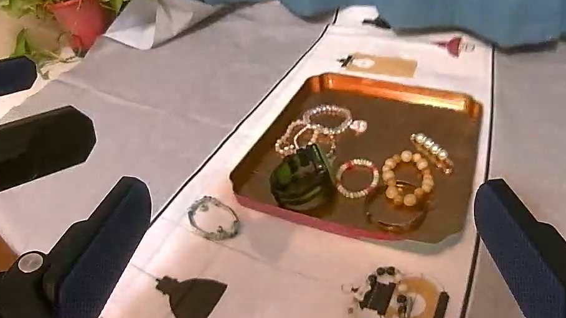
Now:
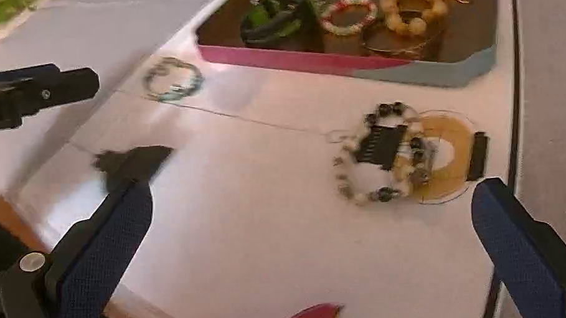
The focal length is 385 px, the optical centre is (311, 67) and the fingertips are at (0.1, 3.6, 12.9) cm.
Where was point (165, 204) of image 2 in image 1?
out of view
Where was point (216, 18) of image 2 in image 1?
[246, 162]
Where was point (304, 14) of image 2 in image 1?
[323, 181]
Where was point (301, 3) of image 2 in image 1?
[320, 169]
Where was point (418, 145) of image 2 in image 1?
[403, 300]
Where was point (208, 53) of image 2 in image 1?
[243, 200]
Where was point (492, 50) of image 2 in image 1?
[461, 233]
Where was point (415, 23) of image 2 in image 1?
[408, 198]
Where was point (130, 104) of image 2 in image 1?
[180, 236]
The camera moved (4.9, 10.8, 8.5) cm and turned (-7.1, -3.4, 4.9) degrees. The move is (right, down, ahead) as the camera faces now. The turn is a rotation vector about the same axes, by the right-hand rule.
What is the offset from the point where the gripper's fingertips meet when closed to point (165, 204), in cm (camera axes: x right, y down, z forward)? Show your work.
Match in image 1: out of view, so can't triangulate
Depth ≈ 20.3 cm
Right of the camera ≈ -8.5 cm
Down from the camera ≈ 8.0 cm
From the fingertips = (right, down, depth) - fingertips = (-8.5, 8.0, 20.3) - (0.1, 3.6, 12.9) = (-8.6, 4.4, 7.4) cm
Between the fingers? no
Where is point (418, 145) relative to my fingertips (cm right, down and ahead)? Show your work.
Match in image 1: (403, 300)
Lens distortion: too large to triangulate
Depth ≈ 20.1 cm
Right of the camera ≈ 5.9 cm
Down from the camera ≈ 4.3 cm
From the fingertips = (right, down, depth) - fingertips = (5.9, 4.3, 20.1) - (0.1, 3.6, 12.9) = (5.8, 0.7, 7.2) cm
Between the fingers? no
